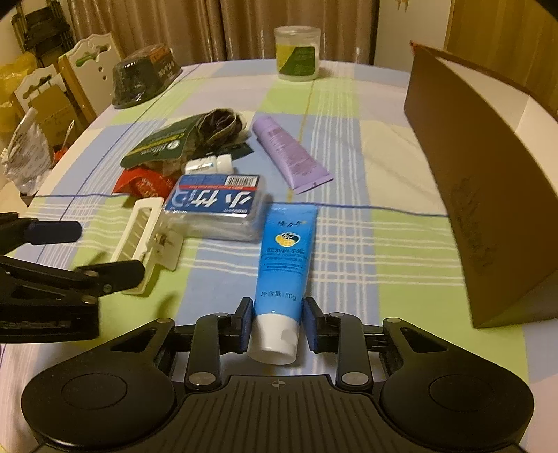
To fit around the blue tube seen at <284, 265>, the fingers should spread 3 centimetres.
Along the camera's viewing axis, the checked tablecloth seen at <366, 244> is 21 centimetres out.
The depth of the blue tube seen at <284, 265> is 17 centimetres.
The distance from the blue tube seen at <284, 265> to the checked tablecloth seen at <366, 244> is 8 centimetres.
